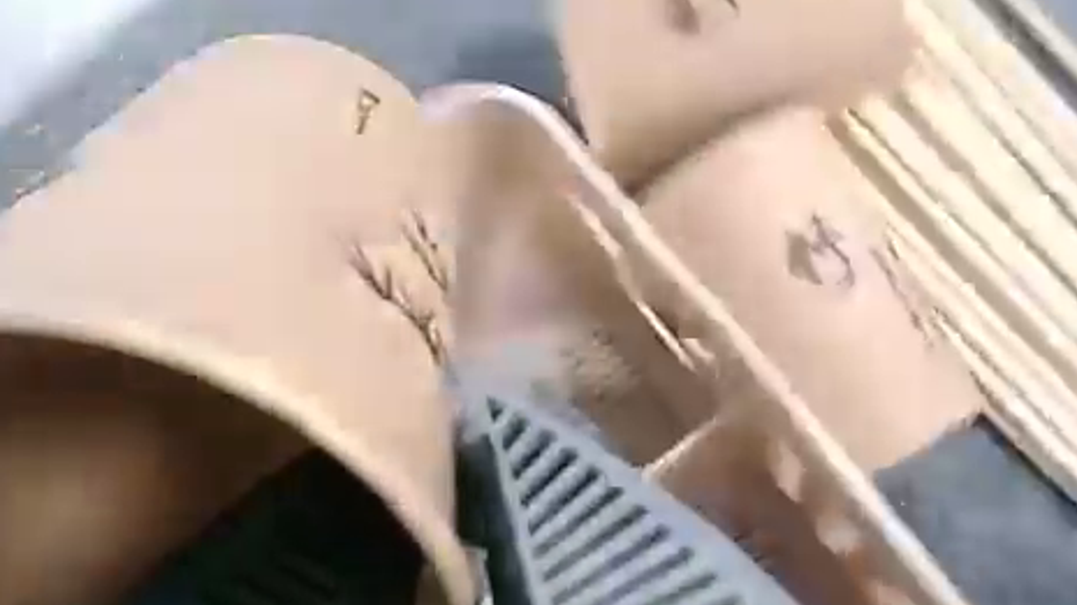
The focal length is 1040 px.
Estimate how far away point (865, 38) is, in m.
0.265
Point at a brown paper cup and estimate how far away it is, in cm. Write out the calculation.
Location: (682, 42)
Edges: (568, 83), (901, 11)
Size in pixels = sqrt((901 - 568)^2 + (83 - 11)^2) = 341 px
Physical size ≈ 8.5 cm
Distance from the camera = focal length * physical size / size in pixels = 1040 * 8.5 / 341 = 25.9 cm
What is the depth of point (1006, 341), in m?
0.291
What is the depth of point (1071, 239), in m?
0.299
